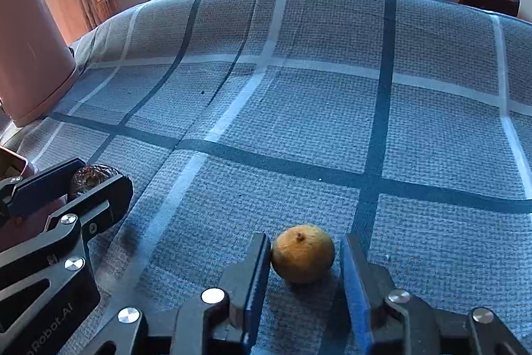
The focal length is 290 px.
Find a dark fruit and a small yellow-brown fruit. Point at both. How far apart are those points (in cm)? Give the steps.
Dark fruit: pixel (91, 179), depth ≈ 12.5 cm
Small yellow-brown fruit: pixel (302, 253), depth ≈ 10.6 cm
Offset in the image plane ≈ 11.8 cm
Depth offset = 12.5 − 10.6 = 1.9 cm
Total distance = √(offset in the image plane² + depth offset²) = √(11.8² + 1.9²) = 12.0 cm
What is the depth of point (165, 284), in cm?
12.1
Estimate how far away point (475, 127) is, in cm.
18.2
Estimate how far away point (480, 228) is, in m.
0.128
